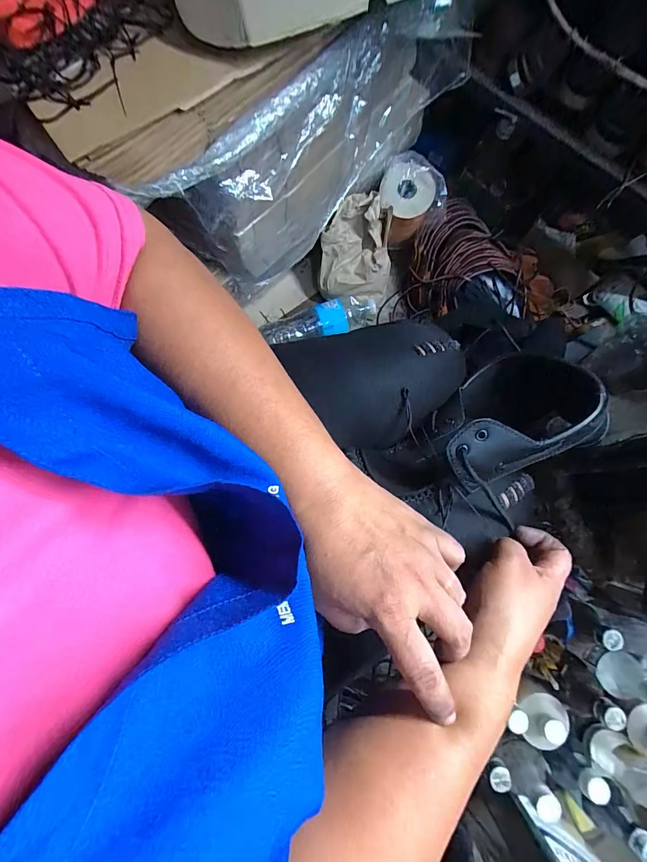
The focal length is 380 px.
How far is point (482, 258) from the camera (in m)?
0.718
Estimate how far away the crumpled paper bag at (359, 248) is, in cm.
73.7
